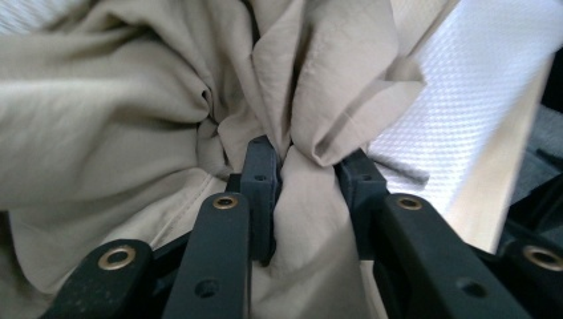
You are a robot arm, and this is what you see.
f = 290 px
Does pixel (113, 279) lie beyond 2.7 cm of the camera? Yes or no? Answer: yes
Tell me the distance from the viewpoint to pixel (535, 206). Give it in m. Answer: I'd estimate 0.387 m.
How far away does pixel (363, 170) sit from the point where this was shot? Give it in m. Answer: Somewhere near 0.085 m.
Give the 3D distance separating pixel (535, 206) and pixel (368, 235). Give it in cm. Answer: Roughly 44.3 cm.
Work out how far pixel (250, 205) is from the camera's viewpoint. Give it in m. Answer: I'd say 0.080 m.
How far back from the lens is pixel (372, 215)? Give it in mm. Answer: It's about 80 mm away.
